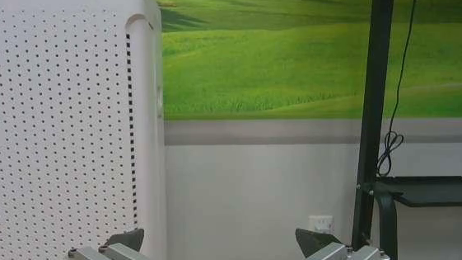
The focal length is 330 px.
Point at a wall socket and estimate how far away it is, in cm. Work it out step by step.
Pixel: (320, 224)
Endpoints: (309, 224), (333, 224)
Span in the image = 333 − 309 = 24 px
True span ≈ 8.6 cm
Distance = focal length × true span ÷ span in the image = 330 × 8.6 ÷ 24 = 118.2 cm
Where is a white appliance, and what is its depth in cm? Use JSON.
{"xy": [51, 152], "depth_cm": 58.8}
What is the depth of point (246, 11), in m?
1.027
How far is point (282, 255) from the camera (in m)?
1.193
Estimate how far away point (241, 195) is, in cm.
115.0
